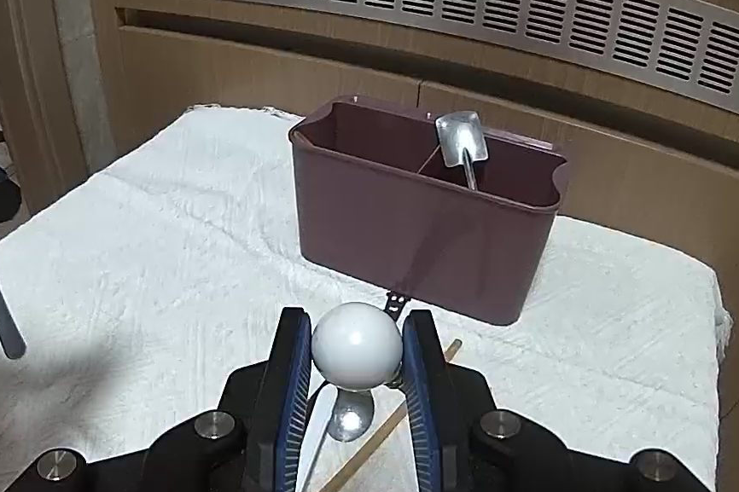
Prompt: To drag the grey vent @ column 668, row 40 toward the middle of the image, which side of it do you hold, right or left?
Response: Left

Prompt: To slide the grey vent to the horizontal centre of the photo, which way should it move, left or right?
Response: Left

